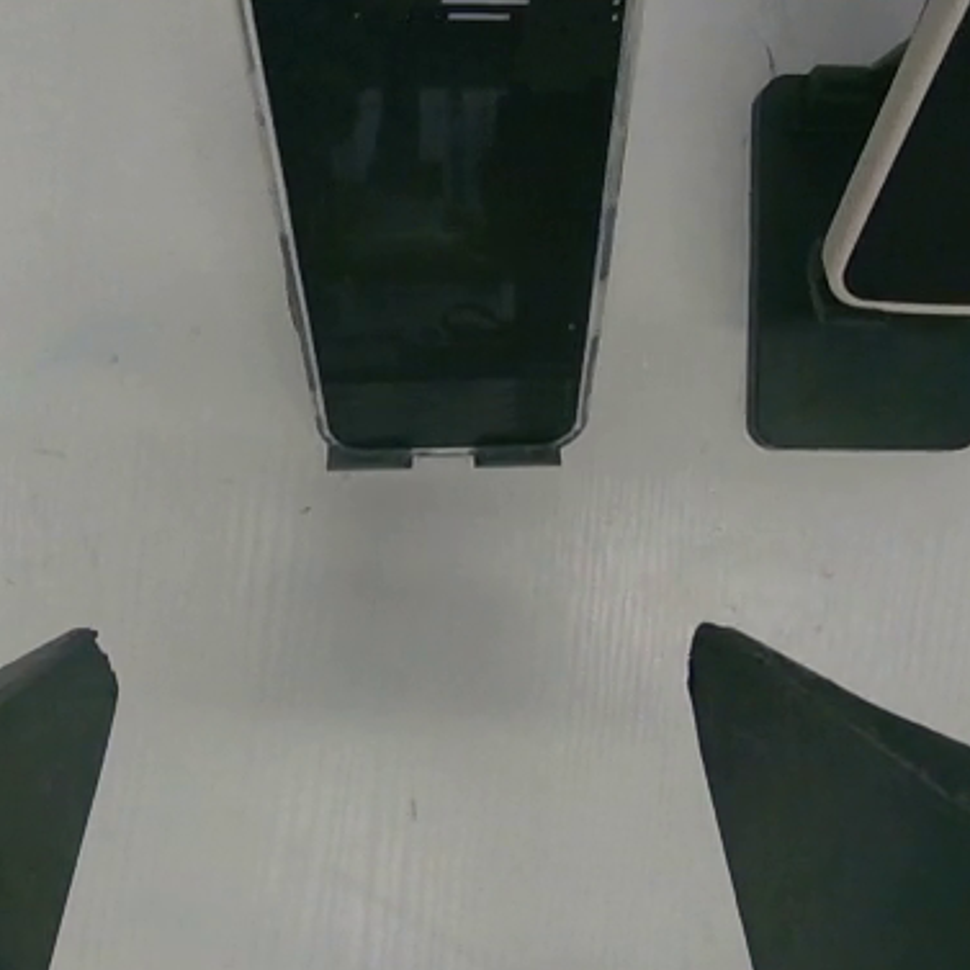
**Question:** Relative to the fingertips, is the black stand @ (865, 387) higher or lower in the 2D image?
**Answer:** Higher

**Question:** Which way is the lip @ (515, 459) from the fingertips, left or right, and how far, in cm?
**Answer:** right 3.2

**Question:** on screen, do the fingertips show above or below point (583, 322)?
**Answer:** Below

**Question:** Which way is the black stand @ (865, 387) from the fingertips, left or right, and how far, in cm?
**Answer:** right 14.2

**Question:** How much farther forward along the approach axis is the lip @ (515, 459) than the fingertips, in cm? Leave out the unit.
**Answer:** 11.8

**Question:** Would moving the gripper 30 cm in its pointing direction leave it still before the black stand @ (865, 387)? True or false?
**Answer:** False

